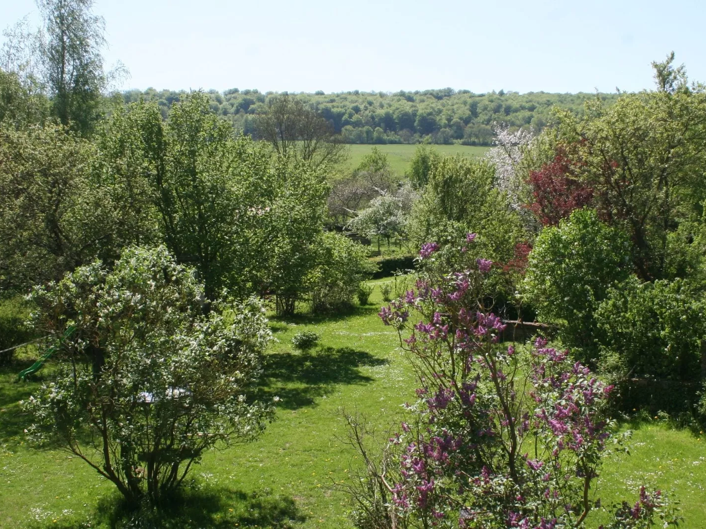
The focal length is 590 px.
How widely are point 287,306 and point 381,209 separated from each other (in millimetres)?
22682

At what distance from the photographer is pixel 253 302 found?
11208 mm

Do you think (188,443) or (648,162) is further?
(648,162)

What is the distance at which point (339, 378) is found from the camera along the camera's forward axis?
20432mm

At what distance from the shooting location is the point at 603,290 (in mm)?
16938

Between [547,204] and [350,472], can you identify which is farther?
[547,204]

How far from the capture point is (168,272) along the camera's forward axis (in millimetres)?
10907

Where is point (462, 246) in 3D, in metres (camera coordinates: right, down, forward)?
(1.30, -0.22, 7.06)

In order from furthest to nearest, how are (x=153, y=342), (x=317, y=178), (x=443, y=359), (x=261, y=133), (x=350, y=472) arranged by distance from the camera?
(x=261, y=133), (x=317, y=178), (x=350, y=472), (x=153, y=342), (x=443, y=359)

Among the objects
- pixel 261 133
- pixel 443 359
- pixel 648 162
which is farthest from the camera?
pixel 261 133

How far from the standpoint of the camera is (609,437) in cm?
592

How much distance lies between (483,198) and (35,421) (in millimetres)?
23532

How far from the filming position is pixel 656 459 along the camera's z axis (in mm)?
11808

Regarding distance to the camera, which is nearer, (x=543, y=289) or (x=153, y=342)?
(x=153, y=342)

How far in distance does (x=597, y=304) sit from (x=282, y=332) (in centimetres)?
1588

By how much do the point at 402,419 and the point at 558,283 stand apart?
6.33 metres

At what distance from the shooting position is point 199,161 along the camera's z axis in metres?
21.5

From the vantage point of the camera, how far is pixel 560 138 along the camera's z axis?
24.6 metres

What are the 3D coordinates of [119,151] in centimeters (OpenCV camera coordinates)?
(-844, -409, 2107)

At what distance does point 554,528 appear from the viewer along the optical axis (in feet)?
17.3

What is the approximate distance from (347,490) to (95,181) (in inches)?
544

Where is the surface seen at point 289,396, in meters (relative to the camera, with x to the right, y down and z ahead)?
(-2.00, 4.17, 18.46)

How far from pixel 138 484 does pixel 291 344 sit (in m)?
14.9
